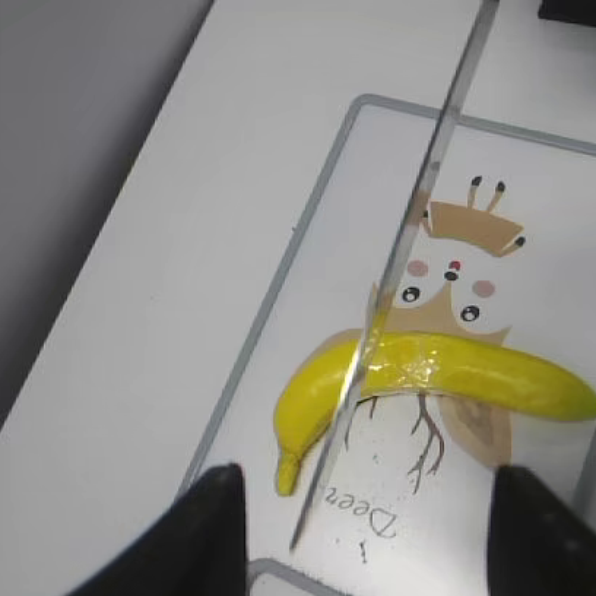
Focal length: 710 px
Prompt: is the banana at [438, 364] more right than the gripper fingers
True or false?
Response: true

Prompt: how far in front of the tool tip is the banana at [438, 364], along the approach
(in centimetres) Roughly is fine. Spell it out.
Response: twenty-five centimetres

